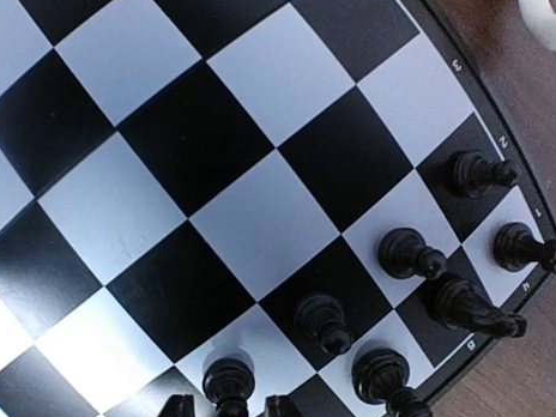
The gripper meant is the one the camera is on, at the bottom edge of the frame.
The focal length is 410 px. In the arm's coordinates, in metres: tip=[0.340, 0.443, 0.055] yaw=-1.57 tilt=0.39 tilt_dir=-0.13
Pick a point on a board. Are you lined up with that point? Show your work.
Board: at (164, 126)
Going straight down, the gripper lands at: (228, 405)
Gap right in the picture ≈ -0.015 m
Gap up in the picture ≈ 0.074 m
Picture right, in the arm's axes = (cos(yaw), sin(yaw)) = (cos(-1.57), sin(-1.57)) = (0.001, -1.000)
Picture up, in the arm's axes = (-sin(yaw), cos(yaw)) = (1.000, 0.001)
Move = gap right × picture right + gap up × picture up = -0.015 × (0.001, -1.000) + 0.074 × (1.000, 0.001) = (0.074, 0.015) m
Target = tip + move = (0.340, 0.443) + (0.074, 0.015) = (0.414, 0.458) m
Length of the move = √(0.074² + 0.015²) = 0.076 m
Lined up (within 0.02 m)? 0.076 ≥ 0.02, so no
